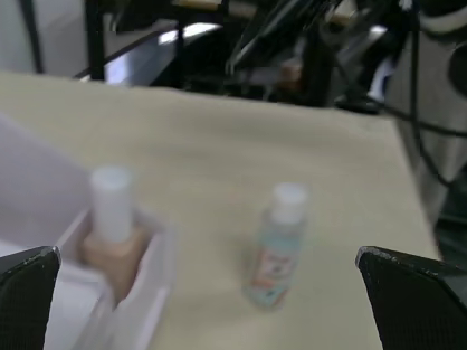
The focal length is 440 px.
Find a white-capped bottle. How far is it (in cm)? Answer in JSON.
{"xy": [279, 238], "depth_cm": 30.4}
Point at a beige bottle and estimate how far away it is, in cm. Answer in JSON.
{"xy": [114, 247], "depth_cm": 28.3}
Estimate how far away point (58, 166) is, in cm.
29.9
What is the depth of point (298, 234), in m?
0.299
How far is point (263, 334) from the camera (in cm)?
33.2
